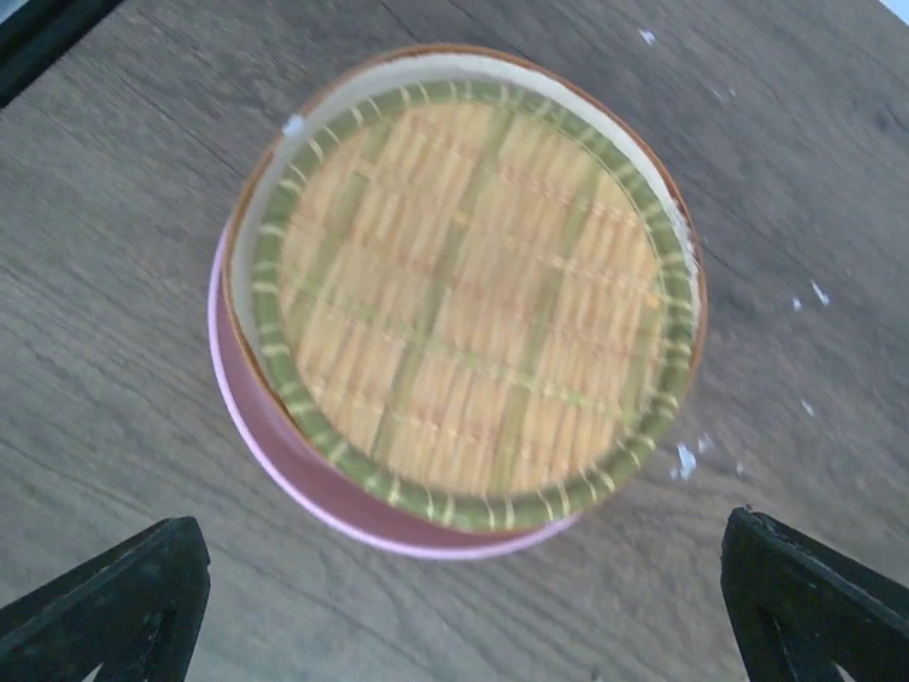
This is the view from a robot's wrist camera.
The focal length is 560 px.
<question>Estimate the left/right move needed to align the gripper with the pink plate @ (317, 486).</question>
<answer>left: 5.5 cm</answer>
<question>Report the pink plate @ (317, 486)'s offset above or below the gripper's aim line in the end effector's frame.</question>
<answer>down: 6.6 cm</answer>
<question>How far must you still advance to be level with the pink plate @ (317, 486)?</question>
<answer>9.7 cm</answer>
